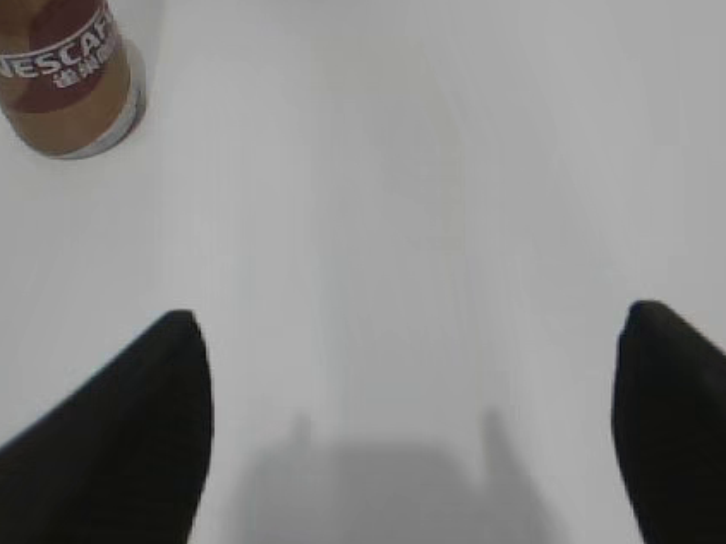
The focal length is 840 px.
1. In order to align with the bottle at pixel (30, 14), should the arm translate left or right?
left
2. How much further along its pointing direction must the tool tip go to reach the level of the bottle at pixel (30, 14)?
~20.7 centimetres
